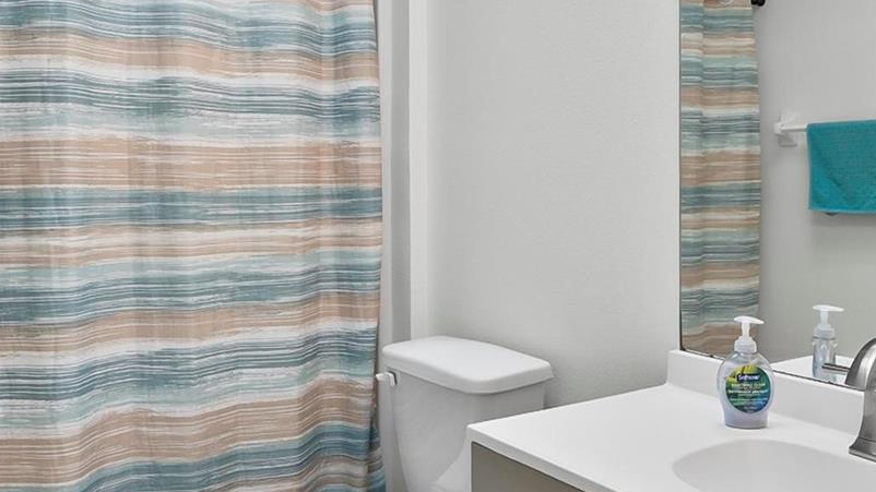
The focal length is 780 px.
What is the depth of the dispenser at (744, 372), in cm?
122.2
